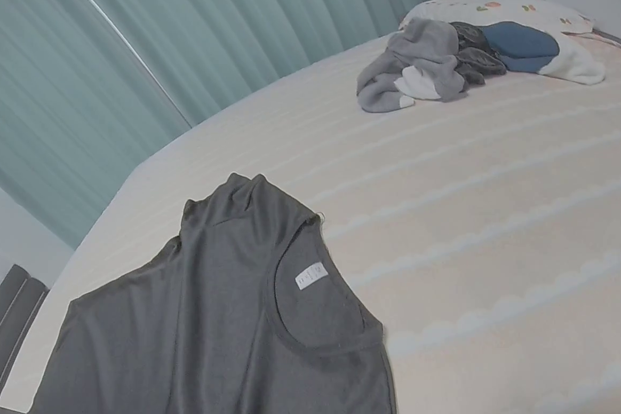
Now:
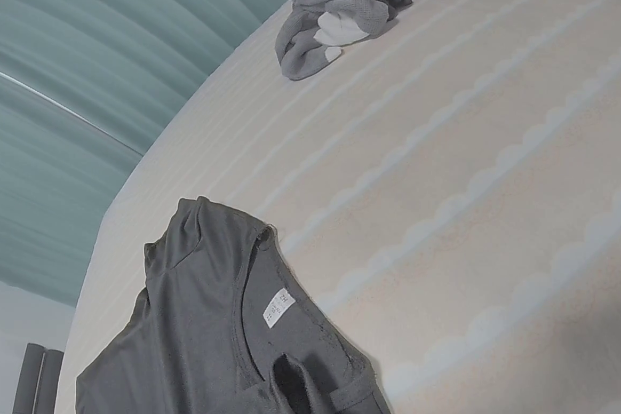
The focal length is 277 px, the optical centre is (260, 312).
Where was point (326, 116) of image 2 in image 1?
[386, 148]
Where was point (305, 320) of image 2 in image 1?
[333, 290]
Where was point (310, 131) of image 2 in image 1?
[369, 156]
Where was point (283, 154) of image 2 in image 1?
[341, 166]
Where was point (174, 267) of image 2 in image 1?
[213, 225]
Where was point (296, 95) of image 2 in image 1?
[364, 124]
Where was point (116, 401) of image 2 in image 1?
[113, 328]
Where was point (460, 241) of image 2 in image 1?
[465, 263]
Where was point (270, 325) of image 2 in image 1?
[300, 287]
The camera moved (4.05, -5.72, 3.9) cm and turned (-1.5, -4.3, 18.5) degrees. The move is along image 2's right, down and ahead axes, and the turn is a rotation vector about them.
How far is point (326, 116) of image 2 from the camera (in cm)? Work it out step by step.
Same point in image 1: (386, 148)
Lens distortion: too large to triangulate
Depth by eye ≈ 27.6 cm
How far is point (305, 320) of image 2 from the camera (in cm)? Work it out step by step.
Same point in image 1: (333, 290)
Lens distortion: small
With the camera's turn undone = (333, 290) rotated by (1.5, 4.3, -18.5) degrees = (343, 256)
Disparity in y = 256 - 320 = -64 px
Pixels from centre = 256 - 312 = -56 px
Depth = (focal length * move down - pixels from centre * move ahead) / disparity = (277 * (-5.72) - (-56) * 3.9) / (-64) = (-1584.44 - (-218.4)) / (-64) = -1366.04 / (-64) = 21.3 cm
